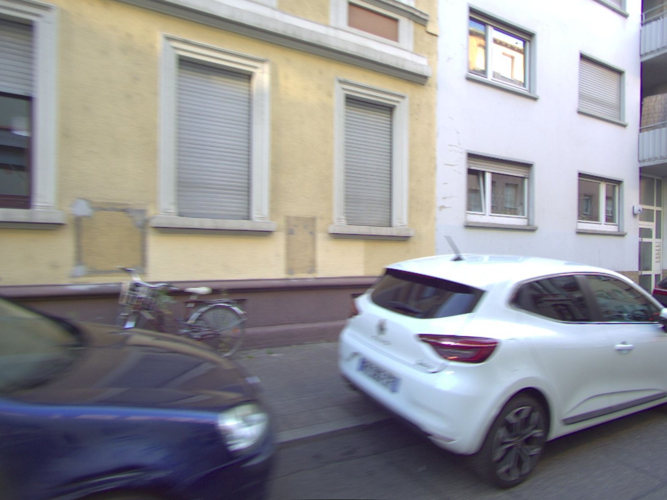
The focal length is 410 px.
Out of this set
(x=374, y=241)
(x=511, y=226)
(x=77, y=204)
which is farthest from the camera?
(x=511, y=226)

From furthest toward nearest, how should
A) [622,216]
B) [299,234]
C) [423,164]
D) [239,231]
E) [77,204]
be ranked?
[622,216] > [423,164] > [299,234] > [239,231] > [77,204]

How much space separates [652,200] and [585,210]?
216 centimetres

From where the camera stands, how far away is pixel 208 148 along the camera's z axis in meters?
5.64

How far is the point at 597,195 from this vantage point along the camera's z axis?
1017 centimetres

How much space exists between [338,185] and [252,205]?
143cm

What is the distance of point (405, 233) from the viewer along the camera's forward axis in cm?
697

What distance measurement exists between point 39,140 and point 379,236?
15.3 ft

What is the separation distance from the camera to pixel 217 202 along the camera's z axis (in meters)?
5.73

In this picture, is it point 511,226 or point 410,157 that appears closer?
point 410,157

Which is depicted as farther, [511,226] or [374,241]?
[511,226]

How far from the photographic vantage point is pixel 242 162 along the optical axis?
19.2 ft

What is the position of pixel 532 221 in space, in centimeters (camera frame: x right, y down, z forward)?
(427, -58, 870)

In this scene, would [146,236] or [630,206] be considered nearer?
[146,236]

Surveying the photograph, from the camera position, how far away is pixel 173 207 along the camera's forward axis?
5359mm

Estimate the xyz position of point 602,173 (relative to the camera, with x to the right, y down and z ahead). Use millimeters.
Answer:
(6671, -1830, 10058)

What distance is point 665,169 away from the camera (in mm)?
11372

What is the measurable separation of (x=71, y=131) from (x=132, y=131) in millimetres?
627

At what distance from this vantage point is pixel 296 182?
607 centimetres

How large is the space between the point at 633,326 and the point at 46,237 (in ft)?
19.5

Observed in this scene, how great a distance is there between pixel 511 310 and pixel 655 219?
12474 millimetres

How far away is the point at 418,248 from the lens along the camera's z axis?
722cm

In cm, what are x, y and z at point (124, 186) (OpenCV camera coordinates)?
(-253, -73, 501)
